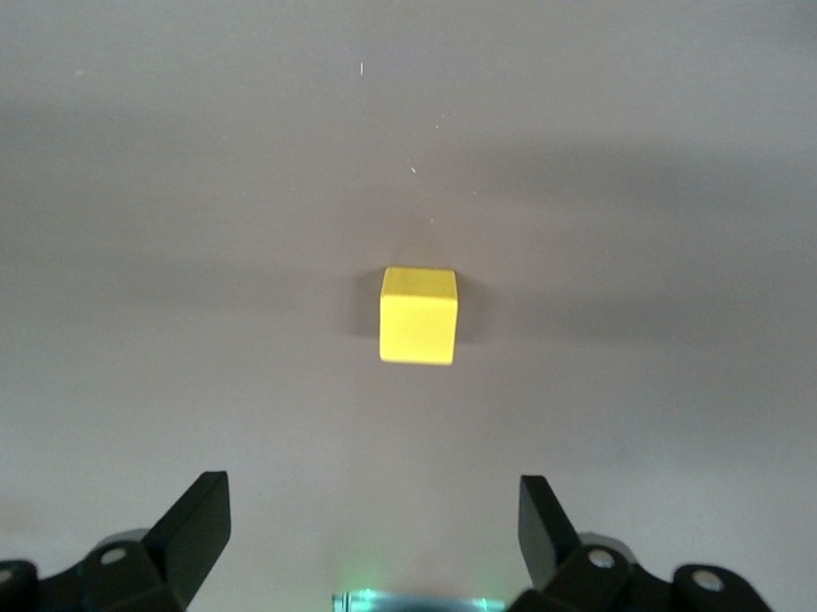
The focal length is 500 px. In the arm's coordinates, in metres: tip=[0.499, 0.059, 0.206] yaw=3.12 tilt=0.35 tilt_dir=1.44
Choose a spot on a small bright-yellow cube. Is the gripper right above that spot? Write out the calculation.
Small bright-yellow cube: at (416, 316)
Where the gripper would land: (404, 259)
Error right in the picture ≈ 0.010 m
Error up in the picture ≈ -0.019 m
Picture right, in the arm's axes = (cos(yaw), sin(yaw)) = (cos(3.12), sin(3.12)) = (-1.000, 0.022)
Picture up, in the arm's axes = (-sin(yaw), cos(yaw)) = (-0.022, -1.000)
Move = error right × picture right + error up × picture up = 0.010 × (-1.000, 0.022) + (-0.019) × (-0.022, -1.000) = (-0.010, 0.019) m
Target = tip + move = (0.499, 0.059) + (-0.010, 0.019) = (0.489, 0.078) m
Distance to move = √((-0.010)² + 0.019²) = 0.021 m
Lined up (within 0.02 m)? 0.021 ≥ 0.02, so no
